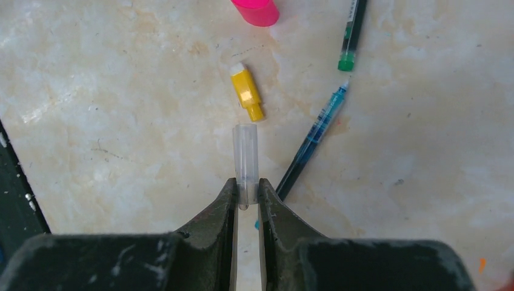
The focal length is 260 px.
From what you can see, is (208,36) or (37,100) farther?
(37,100)

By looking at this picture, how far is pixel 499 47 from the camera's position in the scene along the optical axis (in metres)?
0.152

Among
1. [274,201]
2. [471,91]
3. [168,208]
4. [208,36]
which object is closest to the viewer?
[274,201]

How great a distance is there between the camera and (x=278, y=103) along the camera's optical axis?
185 millimetres

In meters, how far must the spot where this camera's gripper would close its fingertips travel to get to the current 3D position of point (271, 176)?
0.046

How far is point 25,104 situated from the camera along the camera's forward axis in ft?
0.774

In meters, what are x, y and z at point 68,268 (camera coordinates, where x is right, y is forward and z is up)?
(-0.023, 0.032, -0.015)

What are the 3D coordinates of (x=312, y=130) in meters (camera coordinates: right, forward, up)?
(0.037, 0.176, 0.011)

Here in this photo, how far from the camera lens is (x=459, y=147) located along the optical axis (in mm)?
163

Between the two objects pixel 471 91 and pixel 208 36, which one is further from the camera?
pixel 208 36

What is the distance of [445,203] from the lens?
16.9 cm

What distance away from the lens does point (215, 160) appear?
0.661 feet

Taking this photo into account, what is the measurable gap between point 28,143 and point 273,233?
0.907 feet

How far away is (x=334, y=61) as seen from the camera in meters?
0.173

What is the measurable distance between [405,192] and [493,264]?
0.071 metres

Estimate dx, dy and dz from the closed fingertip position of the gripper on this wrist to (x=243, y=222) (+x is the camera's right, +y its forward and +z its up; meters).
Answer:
(-0.007, 0.054, -0.037)

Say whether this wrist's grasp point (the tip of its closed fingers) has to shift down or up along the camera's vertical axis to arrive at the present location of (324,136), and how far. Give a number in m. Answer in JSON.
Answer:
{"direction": "up", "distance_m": 0.028}

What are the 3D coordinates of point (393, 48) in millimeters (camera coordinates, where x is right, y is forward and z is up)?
(86, 165, 62)

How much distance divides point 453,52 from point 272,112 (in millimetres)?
117

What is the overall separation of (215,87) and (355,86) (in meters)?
0.098

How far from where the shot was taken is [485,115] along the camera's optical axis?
15.8cm

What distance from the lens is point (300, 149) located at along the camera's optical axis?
7.08 inches

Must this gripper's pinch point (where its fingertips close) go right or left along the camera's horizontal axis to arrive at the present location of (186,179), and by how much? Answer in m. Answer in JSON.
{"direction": "left", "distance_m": 0.053}

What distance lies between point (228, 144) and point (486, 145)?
16.7 cm

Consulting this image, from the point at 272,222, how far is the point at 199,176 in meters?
0.133

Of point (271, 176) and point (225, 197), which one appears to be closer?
point (225, 197)

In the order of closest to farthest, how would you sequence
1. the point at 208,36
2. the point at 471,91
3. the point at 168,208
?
the point at 471,91, the point at 208,36, the point at 168,208
